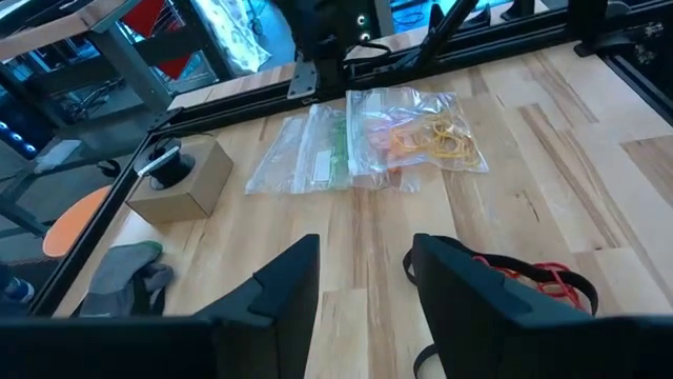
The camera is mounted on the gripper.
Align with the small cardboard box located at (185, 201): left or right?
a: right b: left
b
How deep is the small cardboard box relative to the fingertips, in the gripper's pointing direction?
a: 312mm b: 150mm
a
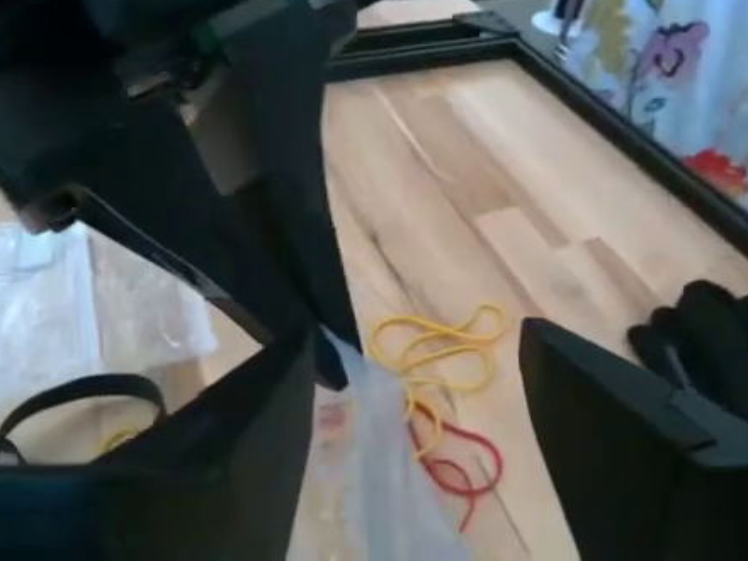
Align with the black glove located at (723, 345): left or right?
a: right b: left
a
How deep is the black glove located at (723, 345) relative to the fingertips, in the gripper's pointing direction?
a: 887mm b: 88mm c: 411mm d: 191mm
d
